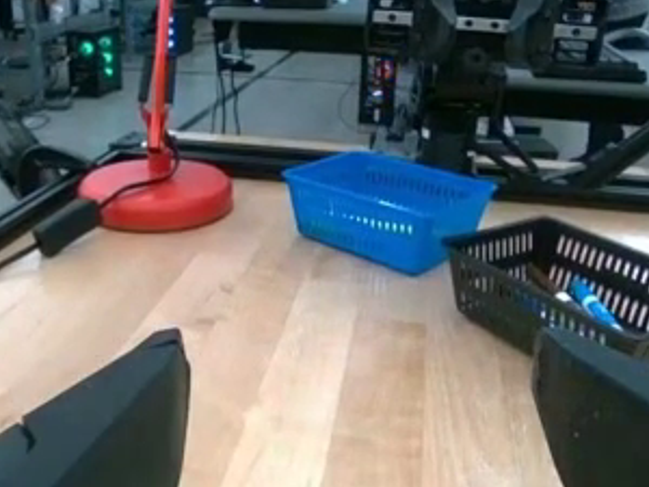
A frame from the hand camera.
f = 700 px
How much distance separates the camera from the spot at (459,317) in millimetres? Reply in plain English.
That's 496 mm.
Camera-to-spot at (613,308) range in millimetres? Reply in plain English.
About 489 mm.
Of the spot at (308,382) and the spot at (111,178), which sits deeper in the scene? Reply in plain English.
The farther one is the spot at (111,178).
